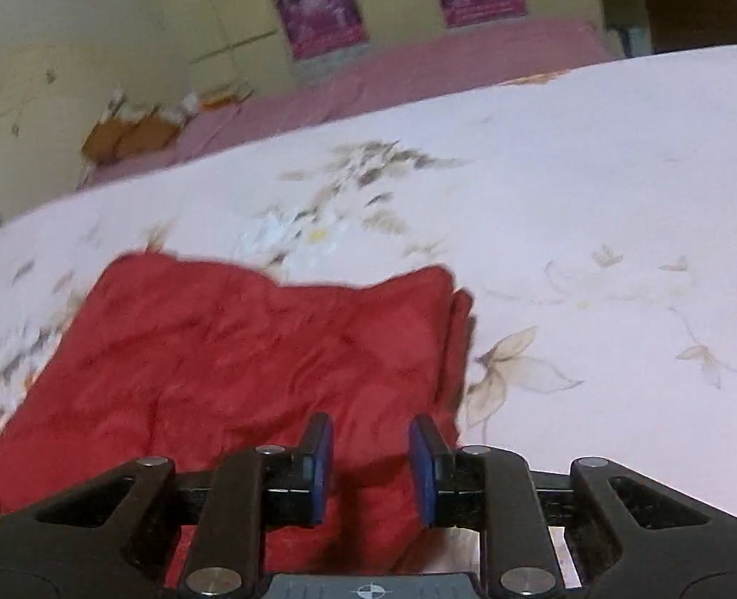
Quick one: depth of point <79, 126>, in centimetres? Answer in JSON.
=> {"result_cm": 166.4}
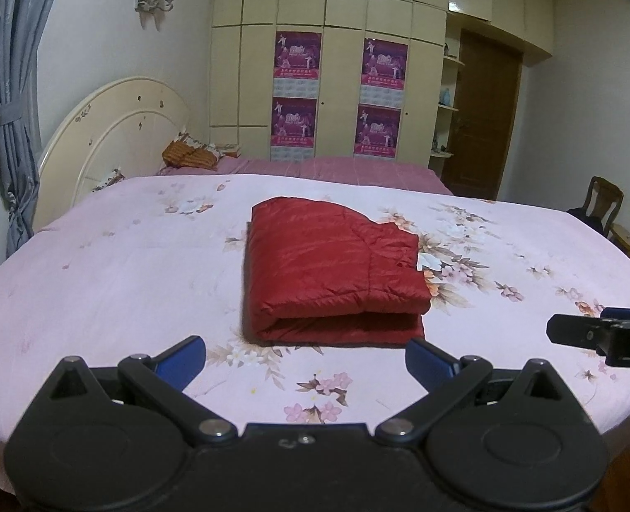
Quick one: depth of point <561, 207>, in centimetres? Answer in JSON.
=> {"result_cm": 210.2}
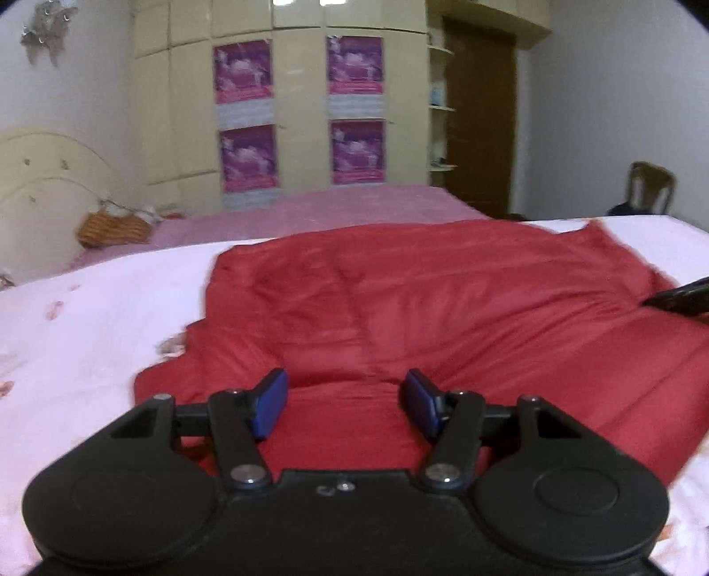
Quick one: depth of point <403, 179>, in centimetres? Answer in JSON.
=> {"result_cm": 211.5}
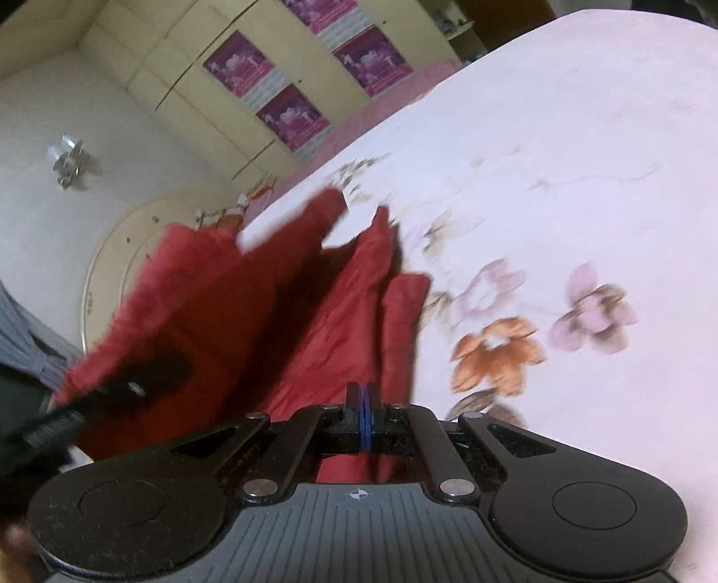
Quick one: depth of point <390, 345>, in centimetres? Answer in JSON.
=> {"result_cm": 21.2}
